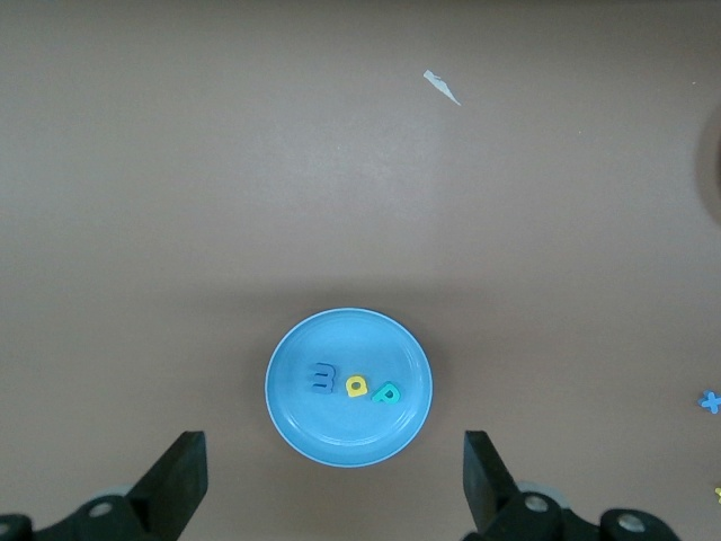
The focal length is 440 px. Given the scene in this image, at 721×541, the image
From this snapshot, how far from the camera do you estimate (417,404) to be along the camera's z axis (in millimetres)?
528

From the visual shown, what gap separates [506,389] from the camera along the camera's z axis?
545 millimetres

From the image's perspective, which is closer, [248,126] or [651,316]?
[248,126]

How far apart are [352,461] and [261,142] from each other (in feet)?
1.29

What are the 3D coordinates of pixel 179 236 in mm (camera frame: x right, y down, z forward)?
(-216, -46, 510)

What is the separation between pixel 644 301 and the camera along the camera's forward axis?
0.54 m

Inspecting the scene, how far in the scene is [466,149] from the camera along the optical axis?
0.51 meters

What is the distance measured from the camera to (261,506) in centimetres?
55.7

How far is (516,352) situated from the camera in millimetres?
539

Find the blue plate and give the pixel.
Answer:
(303, 422)

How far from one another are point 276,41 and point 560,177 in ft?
1.19

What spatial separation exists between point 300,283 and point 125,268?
20.7 cm

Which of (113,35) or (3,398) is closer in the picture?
(113,35)

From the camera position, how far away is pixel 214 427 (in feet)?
1.78

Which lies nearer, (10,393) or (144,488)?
(144,488)

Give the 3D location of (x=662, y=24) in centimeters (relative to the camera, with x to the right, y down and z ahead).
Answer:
(33.9, -28.5, 49.2)

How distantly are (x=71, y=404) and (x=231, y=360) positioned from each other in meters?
0.21

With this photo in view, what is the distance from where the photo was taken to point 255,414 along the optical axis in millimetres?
541
